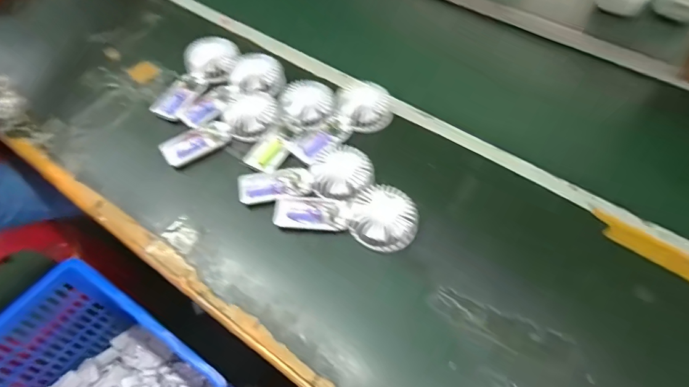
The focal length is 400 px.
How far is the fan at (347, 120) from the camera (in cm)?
62.6
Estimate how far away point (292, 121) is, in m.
0.611
